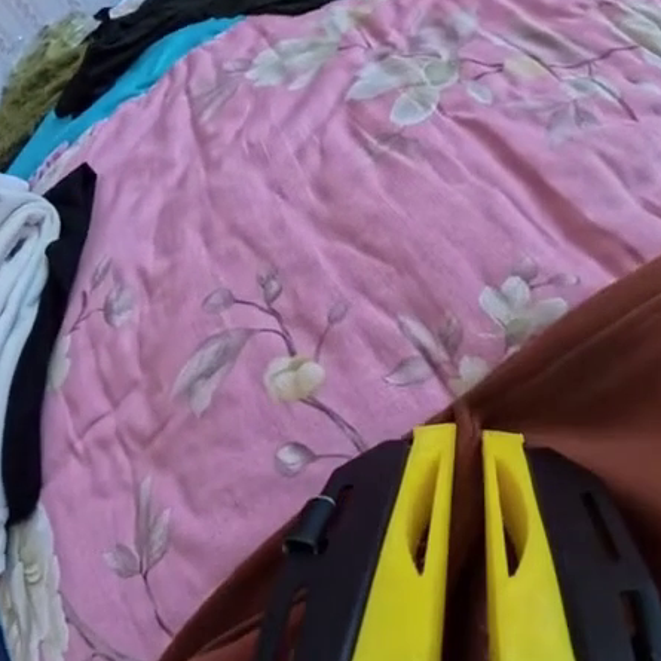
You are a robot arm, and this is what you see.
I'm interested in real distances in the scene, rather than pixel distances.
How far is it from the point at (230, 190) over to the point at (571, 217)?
8.9in

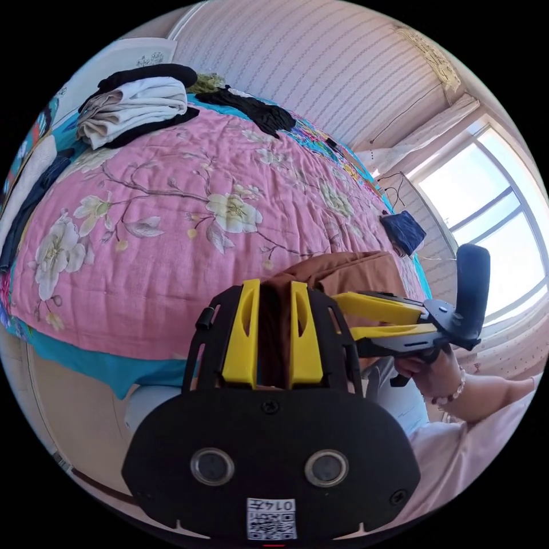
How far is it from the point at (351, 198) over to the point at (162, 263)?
28.5in

